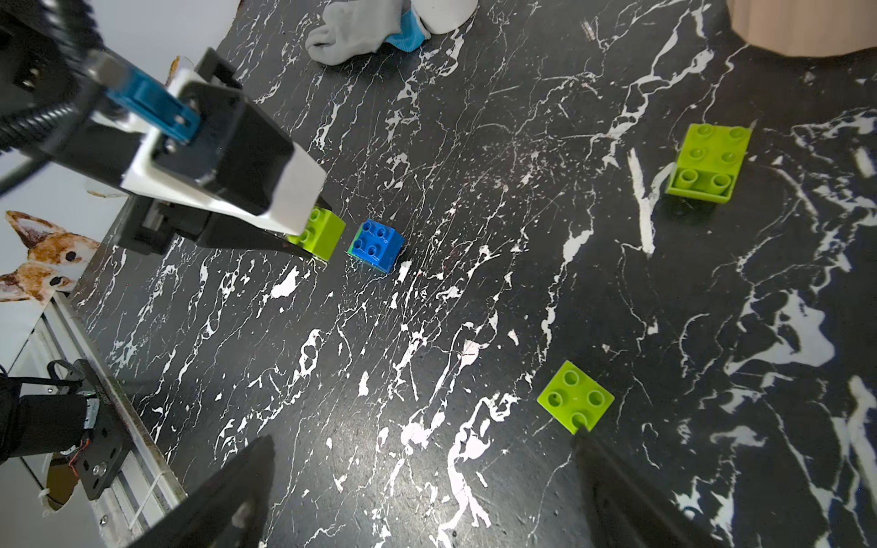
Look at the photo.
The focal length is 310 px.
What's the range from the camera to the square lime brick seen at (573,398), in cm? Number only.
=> 18.8
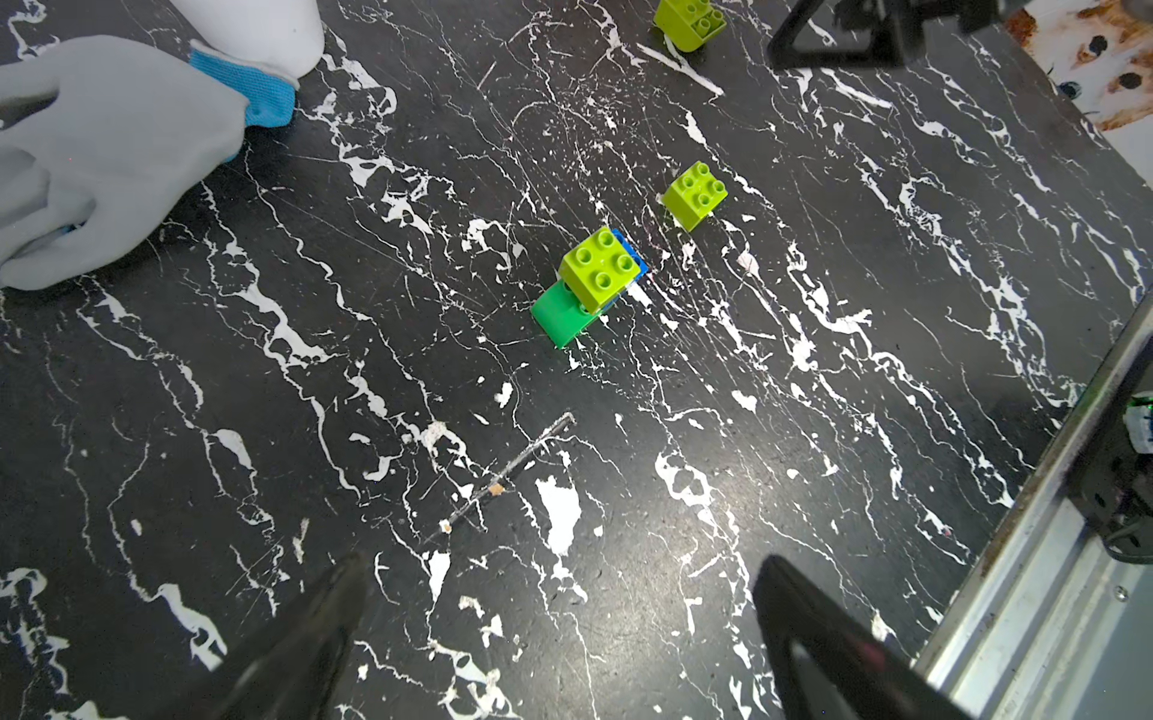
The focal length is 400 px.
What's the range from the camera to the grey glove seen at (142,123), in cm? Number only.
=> 21.9
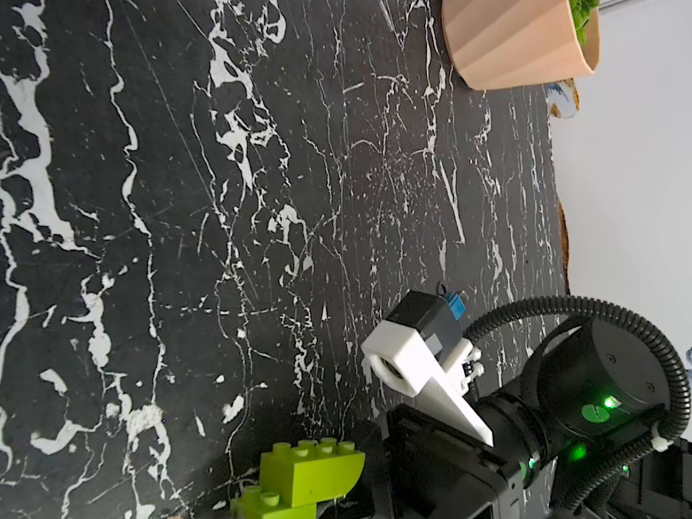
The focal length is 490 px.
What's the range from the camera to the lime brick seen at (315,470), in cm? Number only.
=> 24.7
